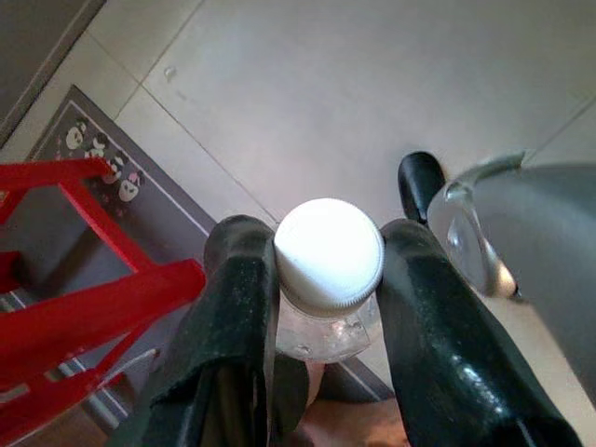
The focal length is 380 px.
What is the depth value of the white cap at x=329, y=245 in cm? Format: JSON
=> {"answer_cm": 9}
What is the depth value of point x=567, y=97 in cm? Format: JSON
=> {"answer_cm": 55}
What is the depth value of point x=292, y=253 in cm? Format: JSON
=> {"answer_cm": 9}
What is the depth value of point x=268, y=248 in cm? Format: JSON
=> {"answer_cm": 8}
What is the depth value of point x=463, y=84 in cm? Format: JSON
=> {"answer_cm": 58}
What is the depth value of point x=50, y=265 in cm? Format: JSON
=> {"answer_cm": 80}
